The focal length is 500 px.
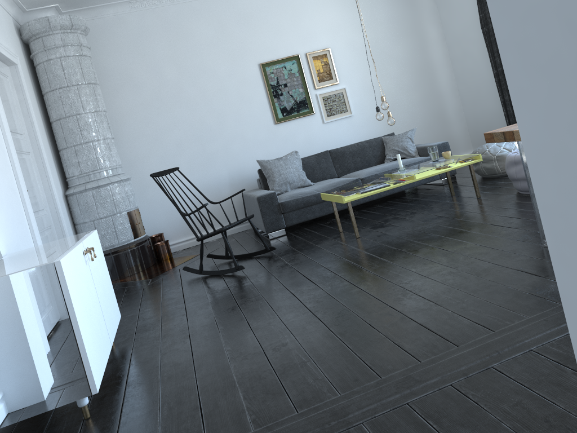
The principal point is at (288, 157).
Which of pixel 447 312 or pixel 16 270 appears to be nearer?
pixel 447 312

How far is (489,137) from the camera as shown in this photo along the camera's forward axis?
293 cm

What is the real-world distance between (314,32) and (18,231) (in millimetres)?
4431

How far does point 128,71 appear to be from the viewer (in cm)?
606

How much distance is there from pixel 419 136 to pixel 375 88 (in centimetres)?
94

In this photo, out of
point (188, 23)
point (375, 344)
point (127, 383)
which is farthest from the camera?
point (188, 23)

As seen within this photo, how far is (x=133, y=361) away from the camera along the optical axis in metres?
2.80

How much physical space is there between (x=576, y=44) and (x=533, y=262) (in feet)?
8.68

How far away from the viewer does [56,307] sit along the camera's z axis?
2.16 meters

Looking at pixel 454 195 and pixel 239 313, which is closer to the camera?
pixel 239 313

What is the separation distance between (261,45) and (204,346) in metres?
4.50

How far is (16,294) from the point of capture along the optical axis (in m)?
2.12

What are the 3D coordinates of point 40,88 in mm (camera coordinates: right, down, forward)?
(-2860, -797, 5730)

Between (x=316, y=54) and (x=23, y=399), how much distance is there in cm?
535

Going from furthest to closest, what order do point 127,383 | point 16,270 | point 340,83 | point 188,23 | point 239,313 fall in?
point 340,83
point 188,23
point 16,270
point 239,313
point 127,383

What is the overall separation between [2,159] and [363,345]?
2.92m

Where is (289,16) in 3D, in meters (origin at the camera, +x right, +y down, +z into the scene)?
(0.02, -1.86, 6.58)

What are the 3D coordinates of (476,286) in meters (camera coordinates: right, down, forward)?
(0.97, 0.67, 2.56)

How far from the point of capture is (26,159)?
4.48 meters

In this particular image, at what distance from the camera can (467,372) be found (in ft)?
5.89

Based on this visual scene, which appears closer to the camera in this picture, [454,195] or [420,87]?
[454,195]

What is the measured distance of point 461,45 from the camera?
6.82 m

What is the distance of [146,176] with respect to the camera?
6080 mm
